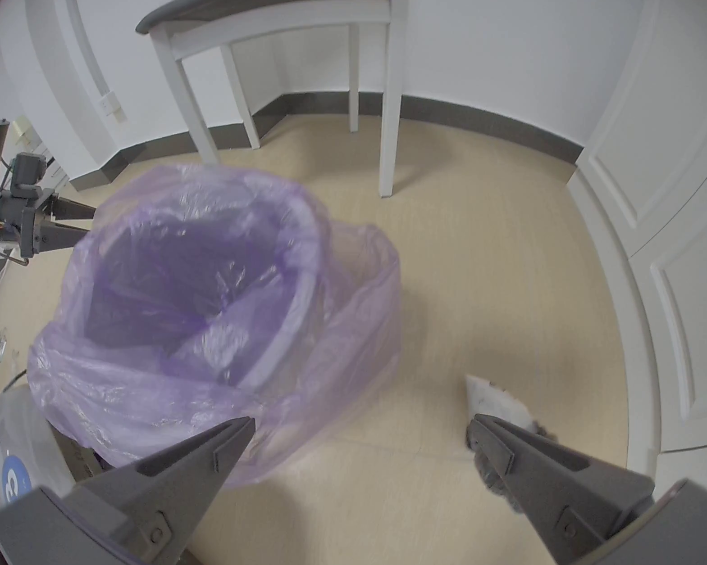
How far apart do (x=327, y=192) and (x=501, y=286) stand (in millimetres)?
429

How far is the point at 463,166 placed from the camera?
59.8 centimetres

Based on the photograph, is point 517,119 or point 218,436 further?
point 517,119

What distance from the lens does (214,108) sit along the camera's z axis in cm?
58.8

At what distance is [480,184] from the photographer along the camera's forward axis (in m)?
0.553

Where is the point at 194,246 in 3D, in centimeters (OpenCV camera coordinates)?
(-16.8, -4.0, 22.0)

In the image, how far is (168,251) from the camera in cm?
21.0

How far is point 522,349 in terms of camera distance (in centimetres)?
32.6

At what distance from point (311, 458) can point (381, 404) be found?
0.410 ft

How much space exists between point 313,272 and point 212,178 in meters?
0.150

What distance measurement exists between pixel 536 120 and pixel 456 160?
41.9cm

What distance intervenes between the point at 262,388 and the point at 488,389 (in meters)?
0.285

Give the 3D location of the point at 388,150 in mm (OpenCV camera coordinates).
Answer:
(66, -260, 425)

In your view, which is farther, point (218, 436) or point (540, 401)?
point (540, 401)

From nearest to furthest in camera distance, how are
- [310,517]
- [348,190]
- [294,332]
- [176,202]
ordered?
[294,332] < [176,202] < [310,517] < [348,190]

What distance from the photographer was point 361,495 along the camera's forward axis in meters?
0.233

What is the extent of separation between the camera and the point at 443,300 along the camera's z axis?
38.1 centimetres

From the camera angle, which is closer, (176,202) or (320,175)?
(176,202)

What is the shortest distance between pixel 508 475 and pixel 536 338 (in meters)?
0.386

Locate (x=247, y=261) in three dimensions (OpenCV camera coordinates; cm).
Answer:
(-10.9, -2.3, 22.8)

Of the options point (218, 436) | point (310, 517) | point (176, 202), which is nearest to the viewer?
point (218, 436)

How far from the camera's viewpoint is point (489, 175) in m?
0.579

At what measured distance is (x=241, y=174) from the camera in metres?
0.181
